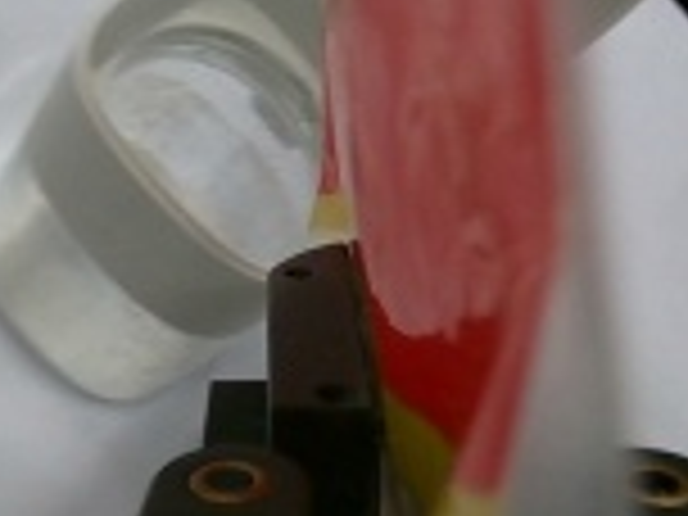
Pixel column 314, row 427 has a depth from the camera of 9 centimetres.
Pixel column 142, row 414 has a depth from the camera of 28 centimetres.
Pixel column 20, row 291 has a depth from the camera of 26 centimetres.
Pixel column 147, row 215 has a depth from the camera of 20 centimetres.
